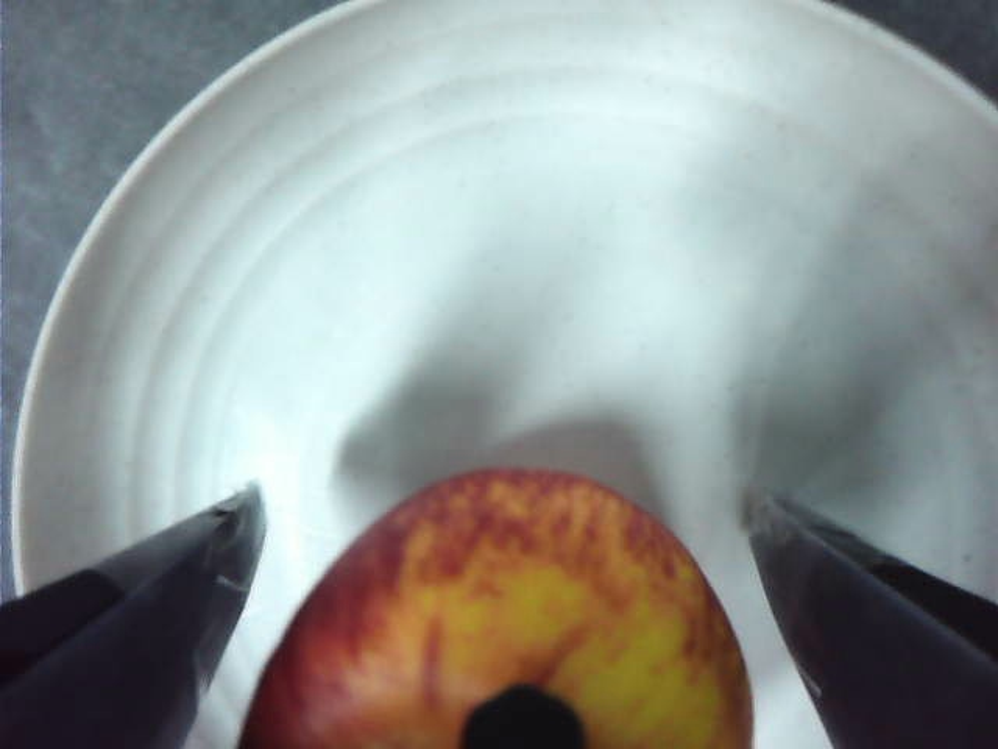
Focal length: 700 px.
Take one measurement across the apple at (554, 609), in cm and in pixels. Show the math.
True size ≈ 5.3 cm
Opposite edges: (301, 609), (721, 609)
Size in the image = 721 - 301 = 420 px
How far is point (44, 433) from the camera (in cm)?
13.7
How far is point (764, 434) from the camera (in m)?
0.134
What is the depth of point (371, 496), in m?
0.145
